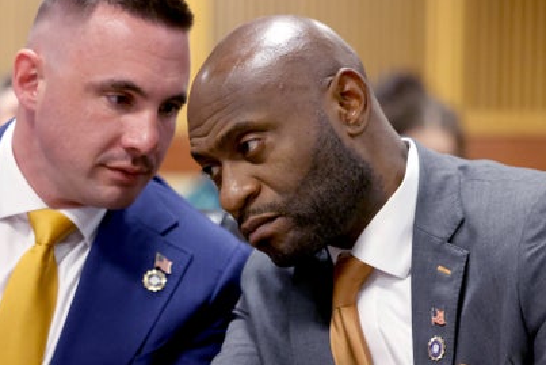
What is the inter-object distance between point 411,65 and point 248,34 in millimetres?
4594

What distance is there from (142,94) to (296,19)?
429mm

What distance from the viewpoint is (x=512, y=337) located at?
1994 mm

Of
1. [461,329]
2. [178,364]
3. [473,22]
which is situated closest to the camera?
[461,329]

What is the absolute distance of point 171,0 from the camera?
2.61 m

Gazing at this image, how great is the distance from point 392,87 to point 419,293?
2.87 m

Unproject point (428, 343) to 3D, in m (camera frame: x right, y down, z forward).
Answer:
(0.24, 0.25, 2.05)

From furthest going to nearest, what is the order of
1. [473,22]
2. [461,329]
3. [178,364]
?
[473,22] > [178,364] > [461,329]

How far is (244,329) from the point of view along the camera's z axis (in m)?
2.29

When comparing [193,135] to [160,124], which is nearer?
[193,135]

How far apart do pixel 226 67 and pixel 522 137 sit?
15.2ft

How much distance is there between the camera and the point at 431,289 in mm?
2074

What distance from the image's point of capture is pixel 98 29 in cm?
258

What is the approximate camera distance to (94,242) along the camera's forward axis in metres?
2.57

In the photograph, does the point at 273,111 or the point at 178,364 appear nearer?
the point at 273,111

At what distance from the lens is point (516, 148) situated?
6.62m

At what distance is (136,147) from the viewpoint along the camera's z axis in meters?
2.50

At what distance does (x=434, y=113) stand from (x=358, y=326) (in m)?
2.73

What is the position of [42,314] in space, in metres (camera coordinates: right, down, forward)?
(-0.43, 0.25, 2.49)

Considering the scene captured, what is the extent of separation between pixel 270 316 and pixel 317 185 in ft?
0.84

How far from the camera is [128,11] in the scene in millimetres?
2586

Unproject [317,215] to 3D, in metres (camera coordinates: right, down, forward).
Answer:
(0.07, 0.05, 2.11)

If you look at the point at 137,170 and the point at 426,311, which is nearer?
the point at 426,311
